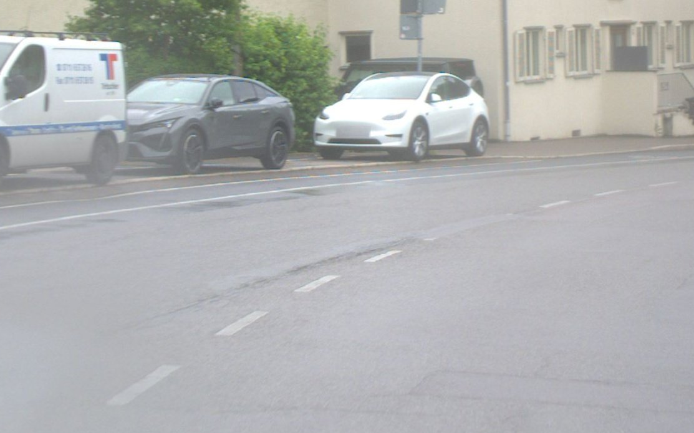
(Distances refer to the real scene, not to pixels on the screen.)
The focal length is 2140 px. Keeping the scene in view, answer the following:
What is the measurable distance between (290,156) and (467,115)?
677 cm

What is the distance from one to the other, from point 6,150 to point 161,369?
46.5ft

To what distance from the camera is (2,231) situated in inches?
833

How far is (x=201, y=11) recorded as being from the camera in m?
36.6

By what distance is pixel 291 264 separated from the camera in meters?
18.5

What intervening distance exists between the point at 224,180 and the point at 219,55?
26.8 ft

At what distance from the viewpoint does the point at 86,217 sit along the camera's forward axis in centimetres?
2324

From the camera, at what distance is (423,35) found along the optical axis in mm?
43262

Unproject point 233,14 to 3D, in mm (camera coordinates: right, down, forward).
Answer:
(-2048, -3617, 38403)

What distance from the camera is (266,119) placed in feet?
108

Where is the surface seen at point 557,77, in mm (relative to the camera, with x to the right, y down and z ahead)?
(5117, -3355, 52165)

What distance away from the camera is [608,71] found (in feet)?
180

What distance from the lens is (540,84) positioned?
51.4 metres

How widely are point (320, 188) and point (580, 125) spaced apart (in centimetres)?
2442

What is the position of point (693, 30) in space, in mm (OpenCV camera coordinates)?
(9633, -5176, 59940)

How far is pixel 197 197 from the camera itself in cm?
2729

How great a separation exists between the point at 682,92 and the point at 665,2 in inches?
107
